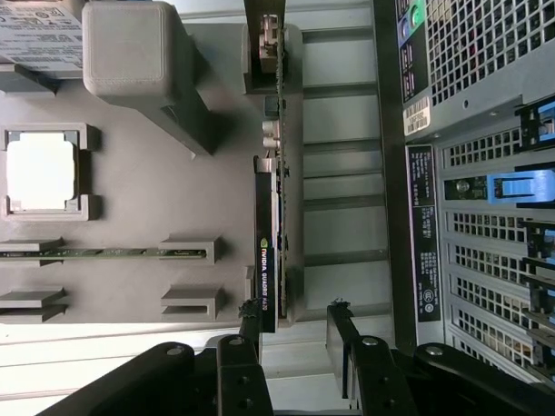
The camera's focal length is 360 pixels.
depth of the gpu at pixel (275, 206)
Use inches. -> 6.9 in
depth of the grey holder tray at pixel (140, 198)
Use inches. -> 9.8 in
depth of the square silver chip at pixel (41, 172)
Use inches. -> 9.1 in
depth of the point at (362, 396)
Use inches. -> 3.1 in
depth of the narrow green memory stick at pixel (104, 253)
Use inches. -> 9.0 in
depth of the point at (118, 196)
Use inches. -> 9.7 in
